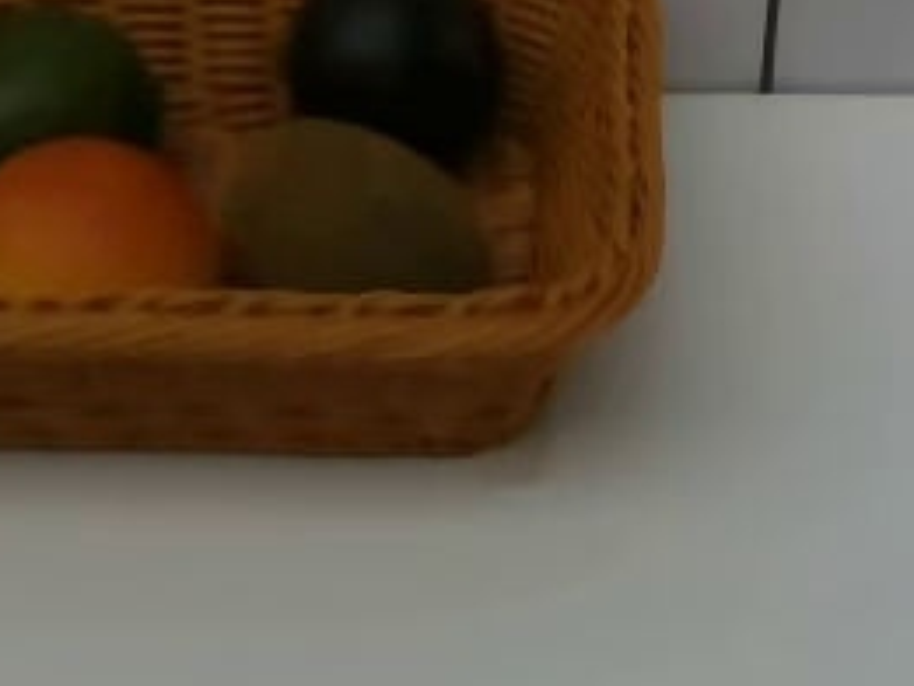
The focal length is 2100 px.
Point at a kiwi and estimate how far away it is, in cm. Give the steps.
Pixel: (337, 208)
Edge pixels: (225, 206), (471, 206)
Span in the image = 471 - 225 = 246 px
True span: about 6.3 cm
Distance from the camera = focal length * true span / span in the image = 2100 * 6.3 / 246 = 53.8 cm
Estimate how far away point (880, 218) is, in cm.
60.7
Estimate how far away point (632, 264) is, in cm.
49.7
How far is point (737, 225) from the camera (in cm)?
60.8
